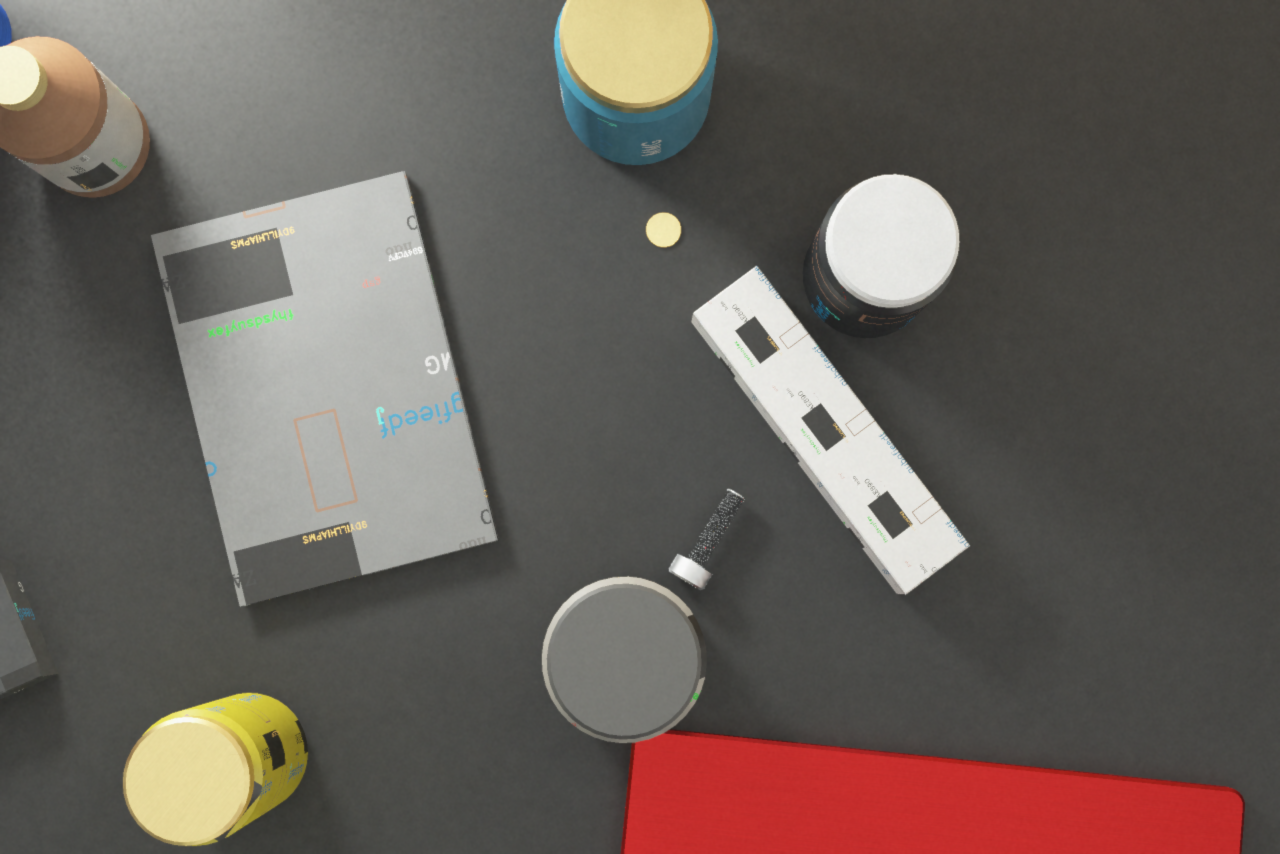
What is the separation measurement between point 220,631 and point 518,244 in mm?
279

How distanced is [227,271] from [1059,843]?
0.568 metres

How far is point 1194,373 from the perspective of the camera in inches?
41.36

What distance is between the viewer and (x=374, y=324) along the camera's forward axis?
1039mm

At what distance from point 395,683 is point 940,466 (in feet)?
1.096

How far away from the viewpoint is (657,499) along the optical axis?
1044 mm

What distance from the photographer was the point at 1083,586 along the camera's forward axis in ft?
3.414

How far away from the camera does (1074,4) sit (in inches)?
42.05

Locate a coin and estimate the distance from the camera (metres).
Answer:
[663,230], 1.055 metres

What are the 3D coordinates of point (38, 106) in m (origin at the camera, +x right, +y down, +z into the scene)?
(-0.308, -0.164, 0.935)

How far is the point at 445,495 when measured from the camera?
103.2 cm

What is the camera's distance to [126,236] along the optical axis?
1056 mm

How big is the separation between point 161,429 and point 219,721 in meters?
0.215

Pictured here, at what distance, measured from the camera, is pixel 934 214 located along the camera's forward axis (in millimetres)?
937

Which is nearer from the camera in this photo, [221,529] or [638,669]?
[638,669]

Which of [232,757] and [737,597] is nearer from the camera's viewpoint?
[232,757]

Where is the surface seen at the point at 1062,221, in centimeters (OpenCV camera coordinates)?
(24.5, -11.9, 105.8)

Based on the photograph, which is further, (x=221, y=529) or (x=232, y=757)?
(x=221, y=529)
